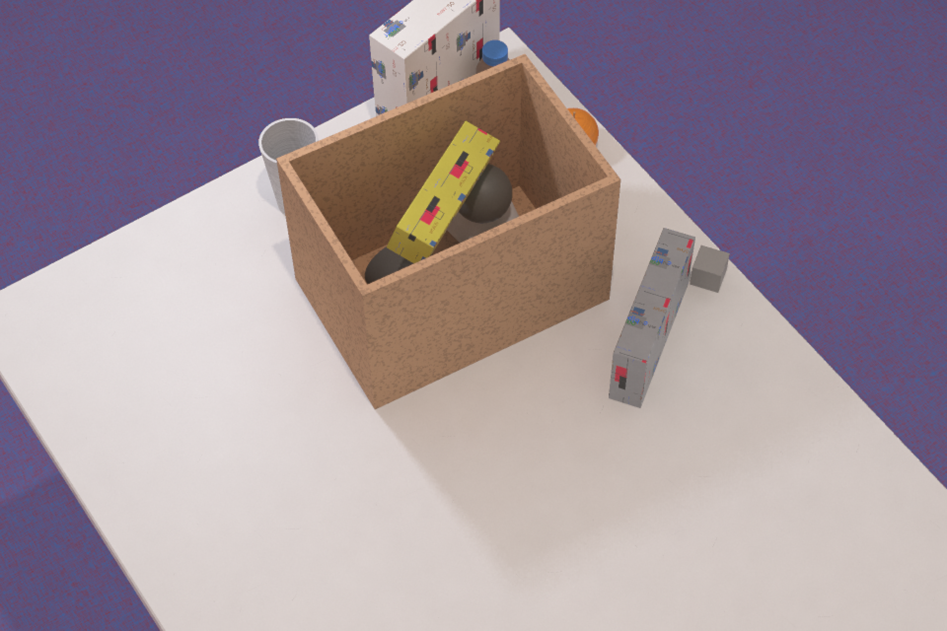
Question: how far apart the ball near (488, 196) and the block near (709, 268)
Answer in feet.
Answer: 0.9

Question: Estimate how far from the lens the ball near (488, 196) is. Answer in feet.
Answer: 6.4

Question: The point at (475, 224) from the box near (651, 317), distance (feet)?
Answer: 0.8

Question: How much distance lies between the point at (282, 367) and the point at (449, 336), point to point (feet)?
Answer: 0.7

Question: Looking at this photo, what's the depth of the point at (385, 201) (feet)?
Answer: 6.6

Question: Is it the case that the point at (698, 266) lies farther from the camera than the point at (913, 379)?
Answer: no

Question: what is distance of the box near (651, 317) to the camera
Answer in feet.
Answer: 6.3

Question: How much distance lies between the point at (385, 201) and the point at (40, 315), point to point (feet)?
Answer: 1.4

